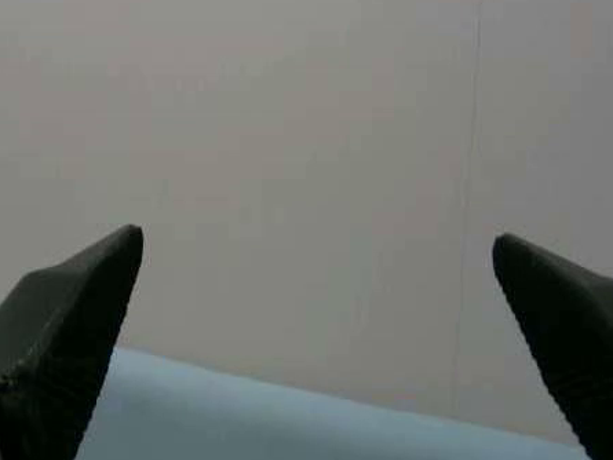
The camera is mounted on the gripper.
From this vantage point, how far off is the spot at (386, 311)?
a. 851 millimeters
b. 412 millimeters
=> a
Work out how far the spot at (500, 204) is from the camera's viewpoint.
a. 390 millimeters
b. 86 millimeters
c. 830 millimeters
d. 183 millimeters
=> c
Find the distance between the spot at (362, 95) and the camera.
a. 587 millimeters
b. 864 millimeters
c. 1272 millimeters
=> b
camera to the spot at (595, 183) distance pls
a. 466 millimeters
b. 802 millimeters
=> b
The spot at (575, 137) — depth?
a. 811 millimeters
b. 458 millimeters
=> a
